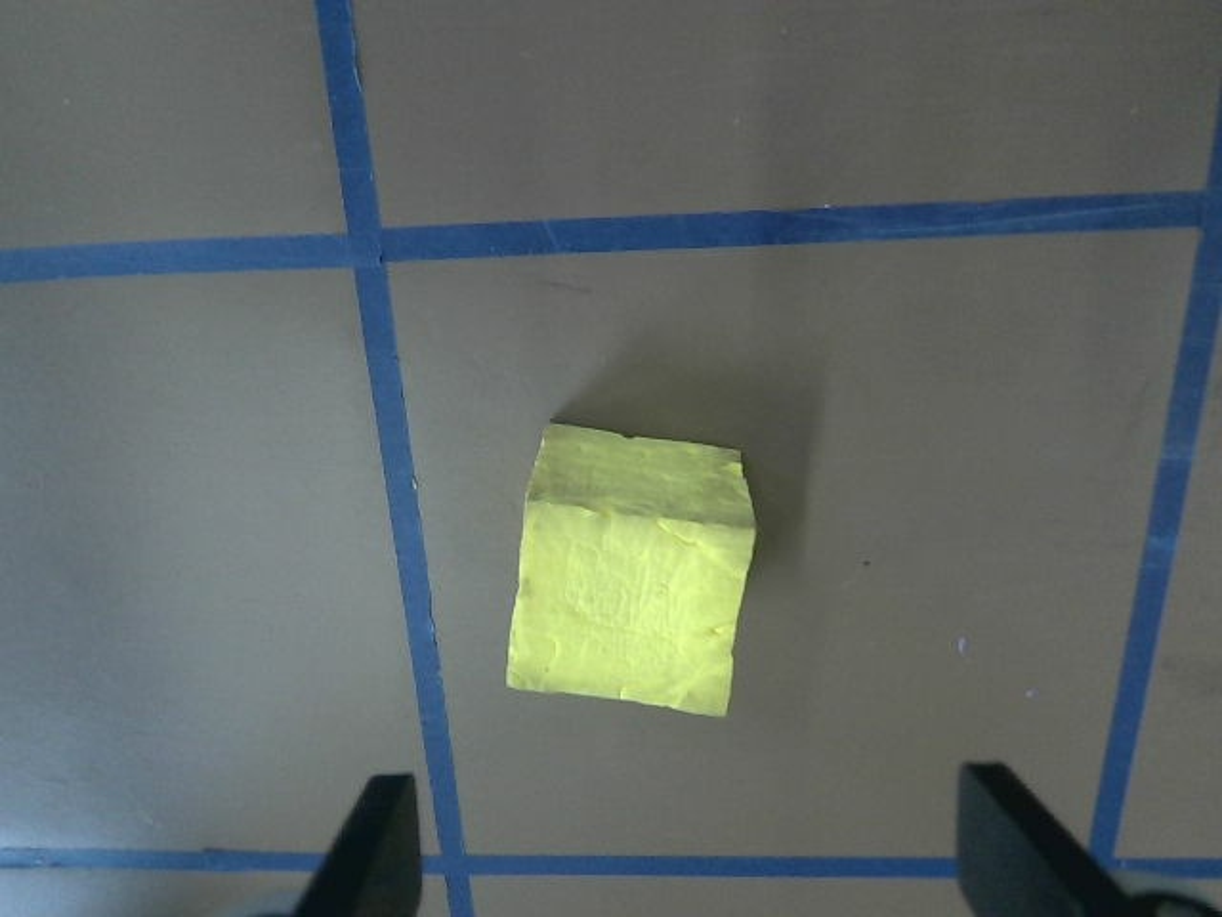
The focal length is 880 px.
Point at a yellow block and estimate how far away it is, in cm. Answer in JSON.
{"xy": [634, 595], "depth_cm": 23.4}
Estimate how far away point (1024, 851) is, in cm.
12.1
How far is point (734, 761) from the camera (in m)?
0.322
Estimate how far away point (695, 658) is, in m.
0.238
